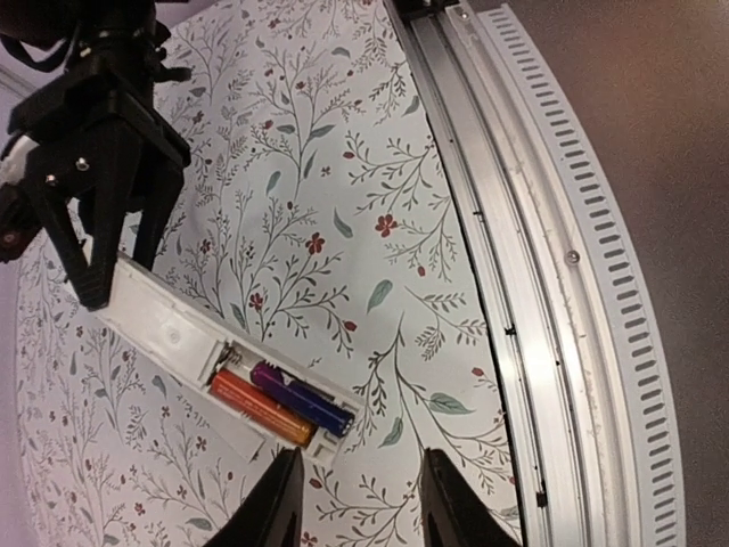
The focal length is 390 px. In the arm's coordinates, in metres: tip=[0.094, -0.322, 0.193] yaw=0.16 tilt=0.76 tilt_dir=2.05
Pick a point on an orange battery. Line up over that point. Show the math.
Orange battery: at (229, 388)
Spot straight below the gripper: (437, 408)
Offset right in the image ≈ -0.061 m
Offset up in the image ≈ 0.019 m
Image right, in the arm's axes = (cos(yaw), sin(yaw)) = (cos(0.16), sin(0.16)) = (0.987, 0.159)
Image up, in the arm's axes = (-sin(yaw), cos(yaw)) = (-0.159, 0.987)
Move = offset right × image right + offset up × image up = -0.061 × (0.987, 0.159) + 0.019 × (-0.159, 0.987) = (-0.063, 0.009) m
Goal = tip + move = (0.094, -0.322) + (-0.063, 0.009) = (0.031, -0.313) m
Distance to move = √((-0.063)² + 0.009²) = 0.064 m
Lined up to begin with (within 0.02 m)? 0.064 ≥ 0.02, so no
